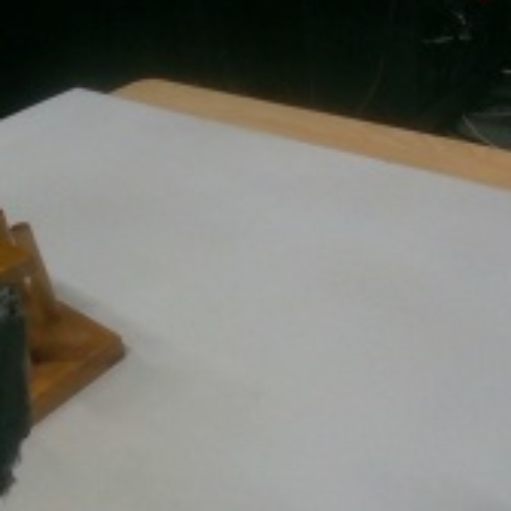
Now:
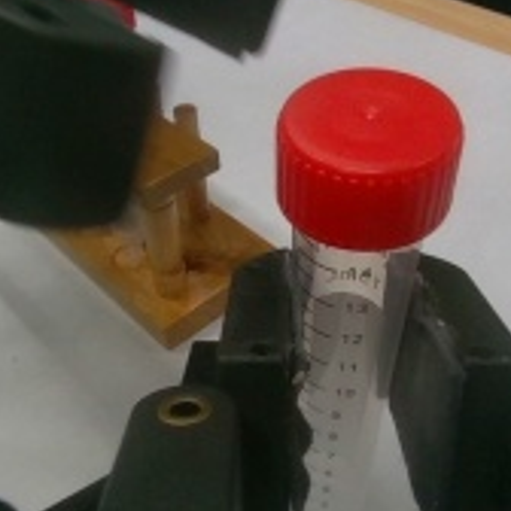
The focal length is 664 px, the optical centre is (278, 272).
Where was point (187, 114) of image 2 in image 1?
[20, 230]
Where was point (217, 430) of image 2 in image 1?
on the gripper
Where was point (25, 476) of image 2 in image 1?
out of view
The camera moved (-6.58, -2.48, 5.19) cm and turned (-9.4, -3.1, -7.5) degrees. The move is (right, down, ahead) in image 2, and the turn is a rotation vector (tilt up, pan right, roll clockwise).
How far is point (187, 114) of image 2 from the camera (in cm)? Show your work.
In image 1: (20, 230)
Lens distortion: small
Corrected for the turn = (20, 230) rotated by (9.4, 3.1, 7.5) degrees = (69, 89)
Parallax in x = 69 − 187 = -118 px
Pixels from centre = 69 − 278 = -209 px
Depth = (focal length × move right − pixels from centre × move ahead) ÷ parallax = (664 × (-6.58) − (-209) × 5.19) ÷ (-118) = (-4369.12 − (-1084.71)) ÷ (-118) = -3284.41 ÷ (-118) = 27.8 cm
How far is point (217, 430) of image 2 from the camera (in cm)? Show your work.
In image 1: it moves with the camera, so can't triangulate
Depth by eye ≈ 6.7 cm
